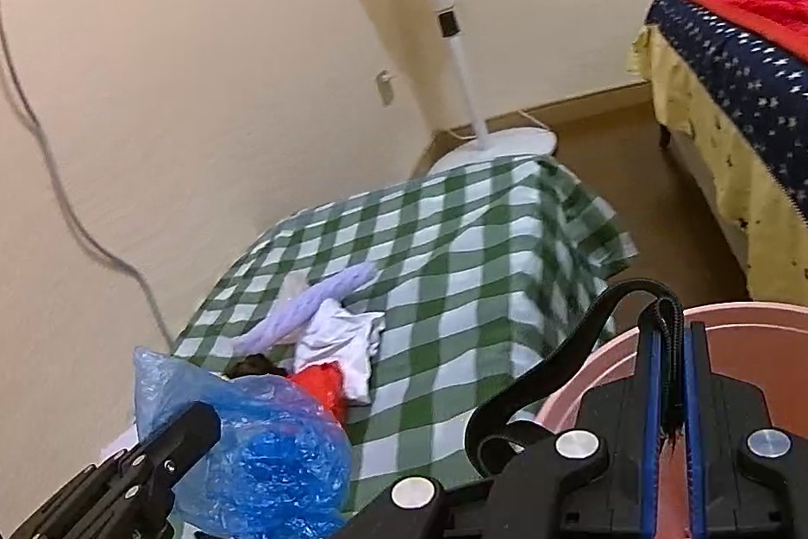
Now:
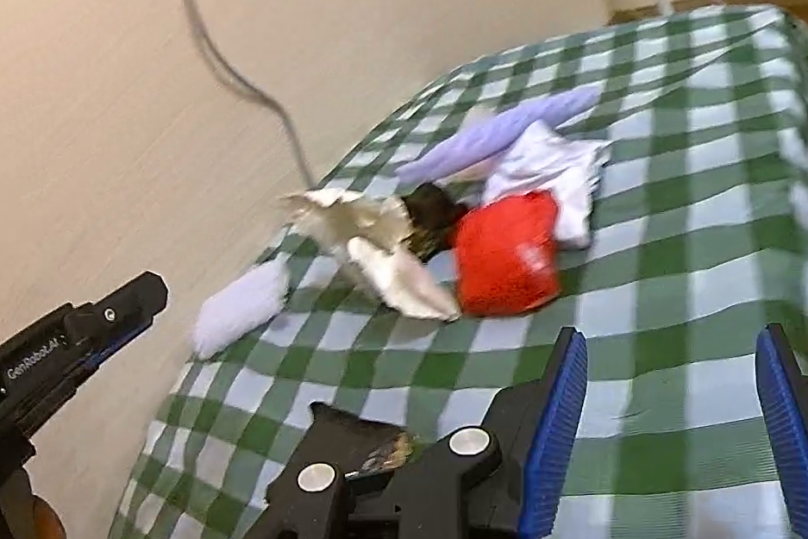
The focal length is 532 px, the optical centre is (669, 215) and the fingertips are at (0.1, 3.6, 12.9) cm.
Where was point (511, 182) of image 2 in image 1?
[312, 352]
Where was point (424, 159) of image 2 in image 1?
[246, 337]
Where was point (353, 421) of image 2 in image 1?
out of view
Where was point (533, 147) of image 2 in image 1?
[325, 323]
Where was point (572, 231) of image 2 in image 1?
[357, 392]
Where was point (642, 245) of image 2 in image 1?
[404, 402]
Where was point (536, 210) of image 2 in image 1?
[327, 379]
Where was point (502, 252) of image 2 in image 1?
[305, 414]
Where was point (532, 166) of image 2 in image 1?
[325, 339]
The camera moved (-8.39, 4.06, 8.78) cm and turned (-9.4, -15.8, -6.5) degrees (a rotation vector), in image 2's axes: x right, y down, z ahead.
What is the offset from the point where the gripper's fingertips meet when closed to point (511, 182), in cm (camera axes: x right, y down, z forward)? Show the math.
Same point in image 1: (312, 352)
Lens distortion: too large to triangulate
Depth by eye: about 33.1 cm
Right of the camera: about -10.1 cm
Down from the camera: about -2.1 cm
From the fingertips = (right, down, depth) - fingertips = (-10.1, -2.1, 33.1) - (0.1, 3.6, 12.9) = (-10.2, -5.7, 20.2) cm
Would the fingertips close on that exact spot? no
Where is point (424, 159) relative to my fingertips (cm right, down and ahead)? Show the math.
Same point in image 1: (246, 337)
Lens distortion: too large to triangulate
Depth by eye: about 31.3 cm
Right of the camera: about -15.7 cm
Down from the camera: about -3.6 cm
From the fingertips = (right, down, depth) - fingertips = (-15.7, -3.6, 31.3) - (0.1, 3.6, 12.9) = (-15.8, -7.2, 18.4) cm
Would the fingertips close on that exact spot? no
